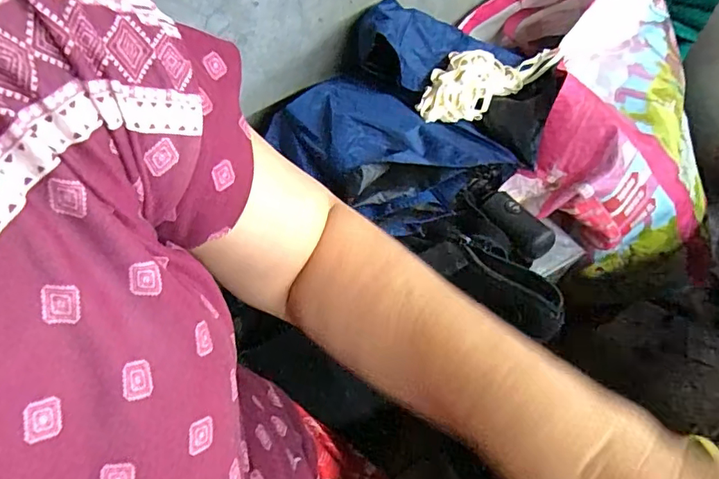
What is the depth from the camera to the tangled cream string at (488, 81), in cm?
52.2
